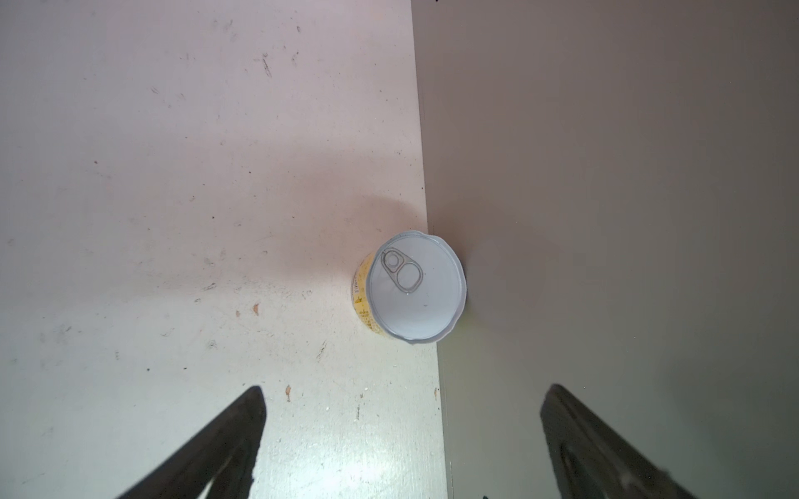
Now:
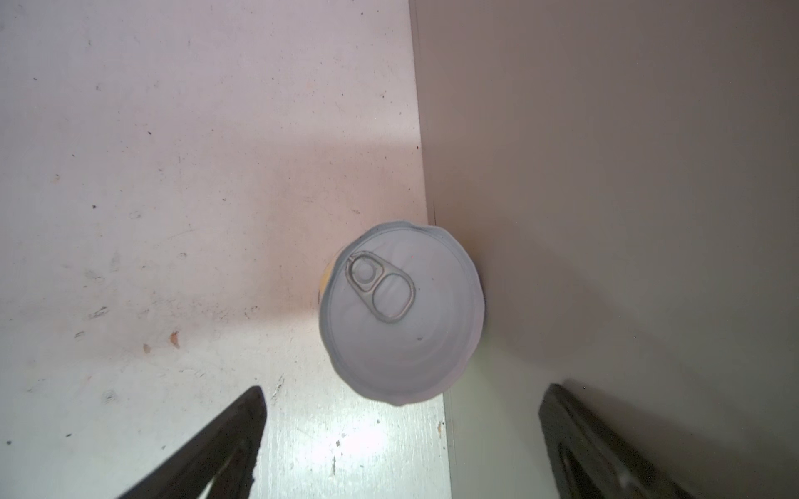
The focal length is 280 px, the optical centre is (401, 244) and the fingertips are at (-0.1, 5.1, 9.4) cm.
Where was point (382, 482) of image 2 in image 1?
[392, 428]
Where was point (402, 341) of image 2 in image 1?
[414, 305]
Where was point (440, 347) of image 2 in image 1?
[438, 311]
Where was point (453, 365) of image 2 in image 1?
[446, 324]
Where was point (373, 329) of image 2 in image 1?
[397, 296]
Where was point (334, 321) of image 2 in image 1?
[374, 288]
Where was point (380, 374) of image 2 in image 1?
[400, 325]
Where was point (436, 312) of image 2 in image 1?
[435, 289]
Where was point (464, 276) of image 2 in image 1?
[453, 269]
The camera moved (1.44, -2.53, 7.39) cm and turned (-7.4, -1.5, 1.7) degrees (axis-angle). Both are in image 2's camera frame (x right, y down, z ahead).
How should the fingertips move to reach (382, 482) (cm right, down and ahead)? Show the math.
Same point in image 1: (392, 428)
Lens distortion: small
Corrected for the turn = (392, 428) rotated by (7.4, 1.5, -1.7) degrees = (404, 380)
Disparity in y = 380 - 482 = -102 px
Pixels from centre = 380 - 244 = 136 px
Depth = (focal length * move down - pixels from centre * move ahead) / disparity = (280 * (-2.53) - 136 * 7.39) / (-102) = (-708.4 - 1005.04) / (-102) = -1713.44 / (-102) = 16.8 cm
Right of the camera: about -1.2 cm
Down from the camera: about 13.3 cm
From the fingertips = (right, down, depth) - fingertips = (-1.2, 13.3, 16.8) - (-0.1, 5.1, 9.4) = (-1.1, 8.2, 7.4) cm
Between the fingers? no
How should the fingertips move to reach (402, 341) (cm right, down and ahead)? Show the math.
Same point in image 1: (414, 305)
Lens distortion: small
Corrected for the turn = (414, 305) rotated by (7.4, 1.5, -1.7) degrees = (422, 268)
Disparity in y = 268 - 341 = -73 px
Pixels from centre = 268 - 244 = 24 px
Depth = (focal length * move down - pixels from centre * move ahead) / disparity = (280 * (-2.53) - 24 * 7.39) / (-73) = (-708.4 - 177.36) / (-73) = -885.76 / (-73) = 12.1 cm
Right of the camera: about 0.0 cm
Down from the camera: about 3.9 cm
From the fingertips = (right, down, depth) - fingertips = (0.0, 3.9, 12.1) - (-0.1, 5.1, 9.4) = (0.1, -1.2, 2.7) cm
Between the fingers? no
